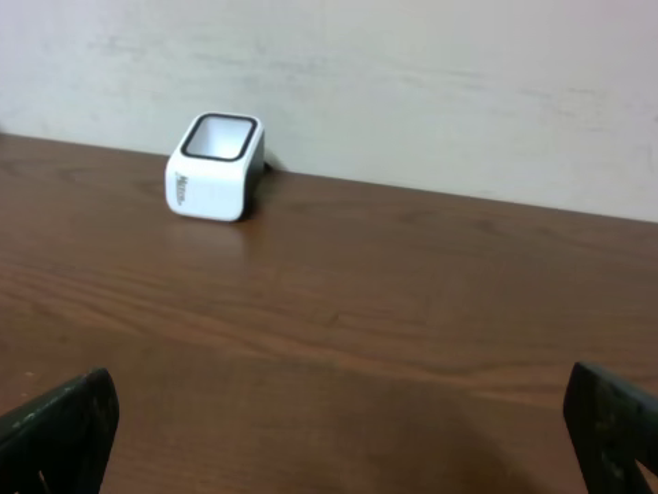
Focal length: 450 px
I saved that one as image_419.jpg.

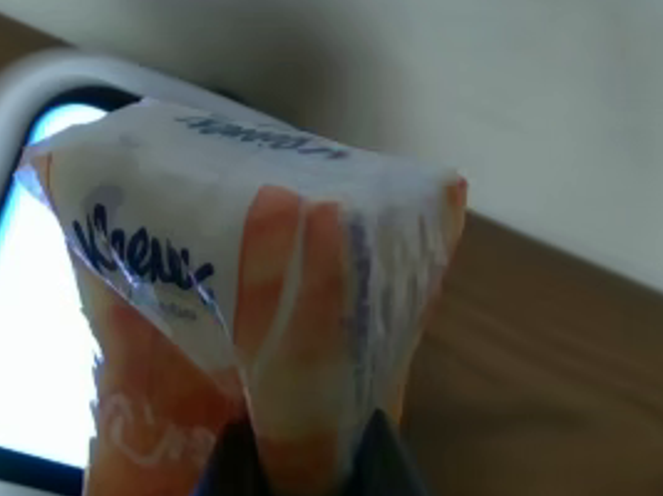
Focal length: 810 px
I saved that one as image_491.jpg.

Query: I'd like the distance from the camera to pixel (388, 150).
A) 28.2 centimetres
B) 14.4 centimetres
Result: A) 28.2 centimetres
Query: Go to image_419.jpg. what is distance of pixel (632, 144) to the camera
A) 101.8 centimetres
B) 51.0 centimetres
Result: B) 51.0 centimetres
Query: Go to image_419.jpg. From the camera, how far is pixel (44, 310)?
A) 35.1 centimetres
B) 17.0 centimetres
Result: A) 35.1 centimetres
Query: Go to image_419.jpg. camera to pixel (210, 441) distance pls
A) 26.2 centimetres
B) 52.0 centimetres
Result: A) 26.2 centimetres
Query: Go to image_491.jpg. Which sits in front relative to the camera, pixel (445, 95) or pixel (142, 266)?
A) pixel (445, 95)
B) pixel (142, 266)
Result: B) pixel (142, 266)
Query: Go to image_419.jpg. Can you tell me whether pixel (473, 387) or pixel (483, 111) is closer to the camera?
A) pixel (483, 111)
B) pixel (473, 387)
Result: B) pixel (473, 387)
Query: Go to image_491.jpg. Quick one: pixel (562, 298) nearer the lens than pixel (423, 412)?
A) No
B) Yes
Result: A) No
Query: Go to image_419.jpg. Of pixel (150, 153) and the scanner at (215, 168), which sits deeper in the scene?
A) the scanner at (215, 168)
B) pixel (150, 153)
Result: B) pixel (150, 153)
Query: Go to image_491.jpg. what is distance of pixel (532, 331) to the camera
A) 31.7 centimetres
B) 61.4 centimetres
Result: A) 31.7 centimetres
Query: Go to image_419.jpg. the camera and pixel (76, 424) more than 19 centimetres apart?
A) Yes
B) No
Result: B) No
